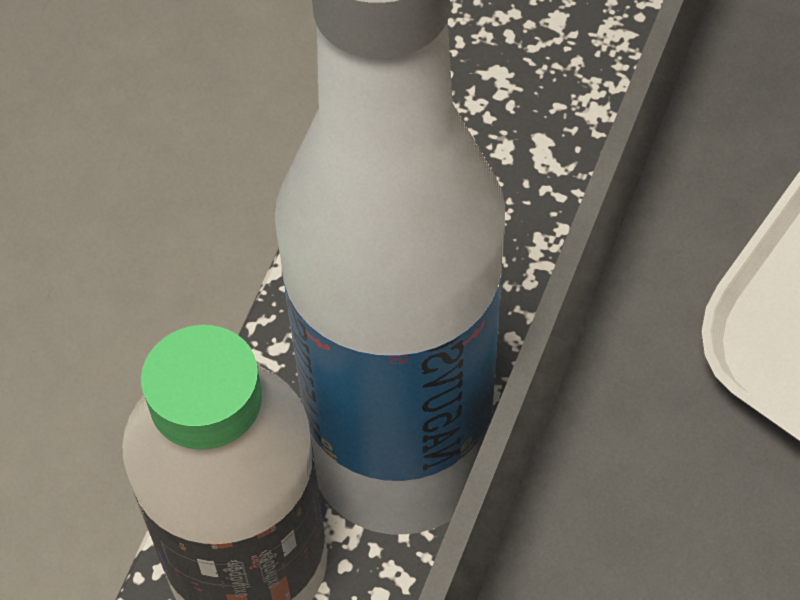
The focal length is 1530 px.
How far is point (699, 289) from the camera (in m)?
0.544
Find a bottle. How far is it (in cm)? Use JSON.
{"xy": [225, 472], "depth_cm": 40.4}
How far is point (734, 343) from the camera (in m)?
0.523
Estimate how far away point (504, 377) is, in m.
0.529
